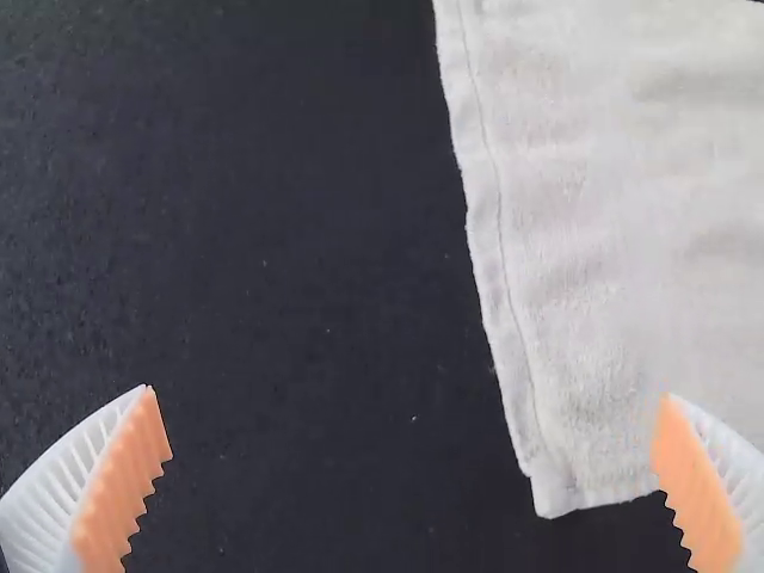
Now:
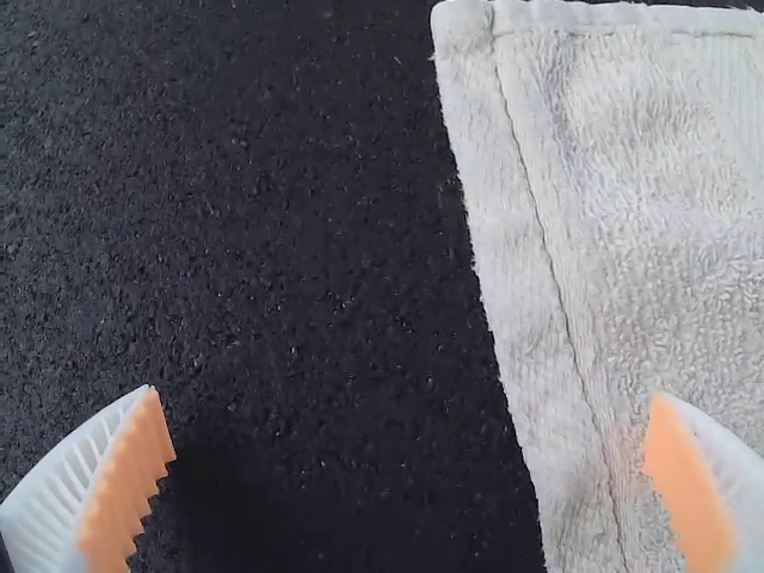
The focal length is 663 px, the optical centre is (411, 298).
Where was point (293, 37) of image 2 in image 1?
out of view
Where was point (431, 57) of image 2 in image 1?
out of view
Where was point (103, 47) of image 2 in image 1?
out of view
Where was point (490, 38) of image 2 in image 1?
out of view
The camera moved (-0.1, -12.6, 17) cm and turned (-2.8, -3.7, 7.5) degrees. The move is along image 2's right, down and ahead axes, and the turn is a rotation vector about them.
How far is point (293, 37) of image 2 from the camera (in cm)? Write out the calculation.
Same point in image 1: out of view, so can't triangulate
Depth by eye ≈ 13.9 cm
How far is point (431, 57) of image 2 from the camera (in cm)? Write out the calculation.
Same point in image 1: out of view, so can't triangulate
Depth by eye ≈ 13.6 cm
